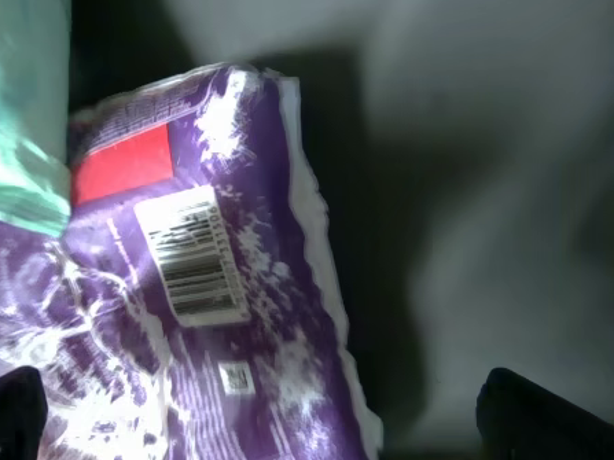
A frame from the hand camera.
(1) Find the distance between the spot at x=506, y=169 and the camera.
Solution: Approximately 13.5 centimetres.
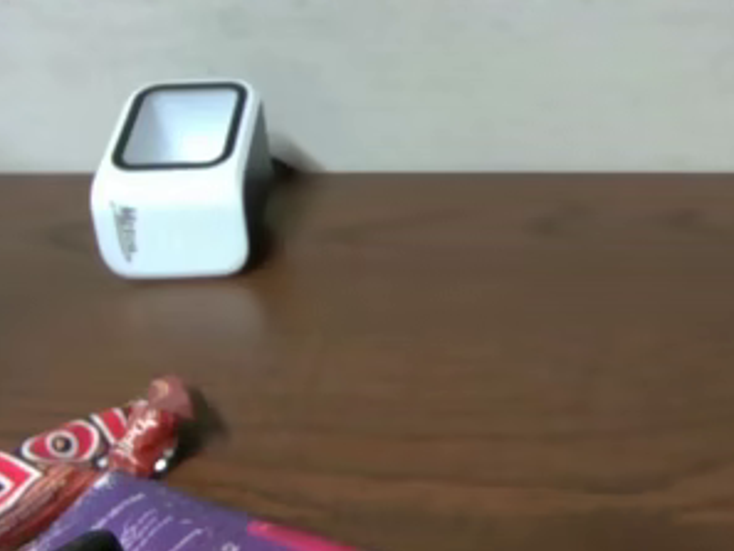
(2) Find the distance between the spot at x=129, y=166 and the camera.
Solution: Approximately 49.5 centimetres.
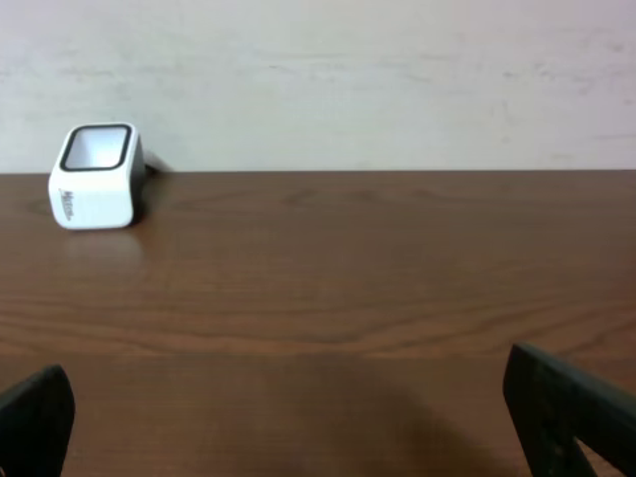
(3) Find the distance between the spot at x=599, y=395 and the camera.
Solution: Approximately 7.4 centimetres.
